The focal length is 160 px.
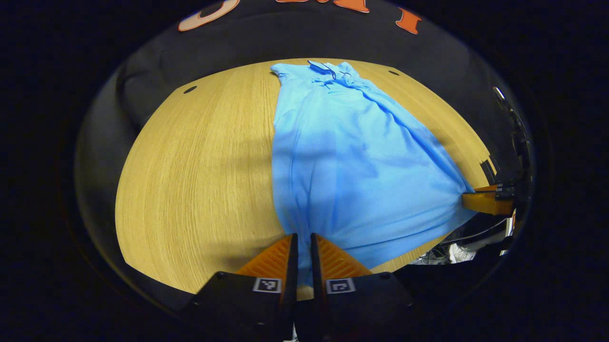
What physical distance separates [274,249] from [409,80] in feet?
2.610

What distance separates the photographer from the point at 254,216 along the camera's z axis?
0.492 ft

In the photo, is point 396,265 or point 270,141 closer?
point 396,265

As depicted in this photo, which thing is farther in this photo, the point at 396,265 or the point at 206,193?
the point at 206,193

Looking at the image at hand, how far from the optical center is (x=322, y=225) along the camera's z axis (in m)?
0.138

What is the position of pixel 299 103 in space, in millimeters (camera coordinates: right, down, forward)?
(-8, -141, 240)

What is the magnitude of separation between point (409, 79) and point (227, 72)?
78.0 cm

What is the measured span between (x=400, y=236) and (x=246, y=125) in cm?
27.7

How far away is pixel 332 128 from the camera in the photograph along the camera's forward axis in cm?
20.3

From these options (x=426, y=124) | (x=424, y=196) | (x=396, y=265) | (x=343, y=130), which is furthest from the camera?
(x=426, y=124)

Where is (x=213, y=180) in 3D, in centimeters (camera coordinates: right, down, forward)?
(-11.7, 0.8, 17.2)

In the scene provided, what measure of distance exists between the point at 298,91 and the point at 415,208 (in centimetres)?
29.8

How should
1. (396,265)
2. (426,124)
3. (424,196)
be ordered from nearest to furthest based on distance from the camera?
(396,265) < (424,196) < (426,124)

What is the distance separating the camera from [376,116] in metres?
0.223

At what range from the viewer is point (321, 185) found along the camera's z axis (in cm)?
15.6

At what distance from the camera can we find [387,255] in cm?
12.1

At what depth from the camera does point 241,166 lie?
182mm

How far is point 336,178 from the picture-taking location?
0.160 metres

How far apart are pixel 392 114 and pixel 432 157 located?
0.116m

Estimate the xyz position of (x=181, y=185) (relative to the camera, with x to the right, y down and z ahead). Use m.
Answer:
(-0.178, 0.017, 0.168)

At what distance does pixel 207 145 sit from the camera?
0.668 ft

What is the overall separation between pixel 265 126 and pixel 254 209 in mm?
144

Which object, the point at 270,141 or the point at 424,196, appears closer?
the point at 424,196
